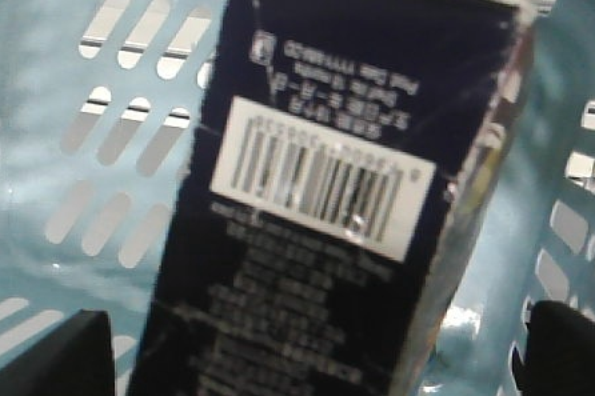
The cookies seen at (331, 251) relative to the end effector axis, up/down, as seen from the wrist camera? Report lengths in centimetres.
2.7 cm up.
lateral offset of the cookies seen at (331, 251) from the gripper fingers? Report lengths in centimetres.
0.2 cm right.
